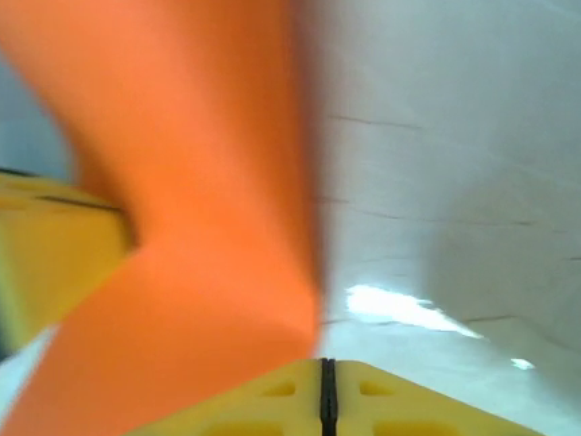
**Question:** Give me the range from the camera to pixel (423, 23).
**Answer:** about 8.4 cm

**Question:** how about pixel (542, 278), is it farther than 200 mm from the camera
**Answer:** nope

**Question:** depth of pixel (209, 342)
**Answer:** about 14.8 cm

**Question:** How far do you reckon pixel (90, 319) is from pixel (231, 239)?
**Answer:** about 7.6 cm

